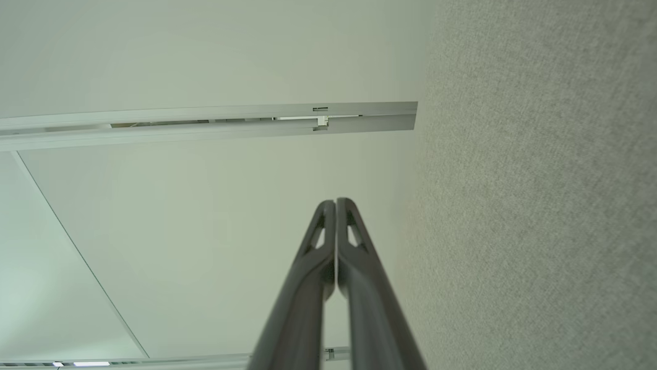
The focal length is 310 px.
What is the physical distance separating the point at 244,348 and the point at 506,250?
130.5cm

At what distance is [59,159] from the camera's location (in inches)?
29.48

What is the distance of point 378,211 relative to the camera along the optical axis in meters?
0.89

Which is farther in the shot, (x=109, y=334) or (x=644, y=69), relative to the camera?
(x=109, y=334)

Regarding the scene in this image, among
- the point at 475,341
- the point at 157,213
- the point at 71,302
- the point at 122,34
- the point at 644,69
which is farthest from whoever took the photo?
the point at 71,302

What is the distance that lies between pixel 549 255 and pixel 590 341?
1.73 inches

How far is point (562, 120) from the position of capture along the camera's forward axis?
15.4cm

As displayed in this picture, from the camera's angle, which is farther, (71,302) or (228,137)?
(71,302)

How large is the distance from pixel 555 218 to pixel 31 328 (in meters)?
1.65

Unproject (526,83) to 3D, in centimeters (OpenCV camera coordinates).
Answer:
(11.7, -6.0, 17.9)

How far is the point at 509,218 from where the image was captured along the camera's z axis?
0.20 meters

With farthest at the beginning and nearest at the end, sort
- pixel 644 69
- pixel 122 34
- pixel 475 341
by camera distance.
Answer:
pixel 122 34 > pixel 475 341 > pixel 644 69

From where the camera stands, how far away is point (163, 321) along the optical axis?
44.59 inches

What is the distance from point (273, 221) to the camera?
896mm

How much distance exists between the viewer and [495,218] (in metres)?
0.22

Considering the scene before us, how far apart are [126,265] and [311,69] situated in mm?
851

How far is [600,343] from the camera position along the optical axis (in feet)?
0.46

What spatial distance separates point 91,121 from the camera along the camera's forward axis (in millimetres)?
697

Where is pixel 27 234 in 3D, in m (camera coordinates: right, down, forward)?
(-0.883, 0.146, 0.854)

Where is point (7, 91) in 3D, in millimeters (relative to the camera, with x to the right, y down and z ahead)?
(-731, -212, 652)

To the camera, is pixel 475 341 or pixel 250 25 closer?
pixel 475 341

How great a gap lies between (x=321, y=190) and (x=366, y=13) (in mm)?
440

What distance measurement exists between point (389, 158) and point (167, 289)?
0.86 meters
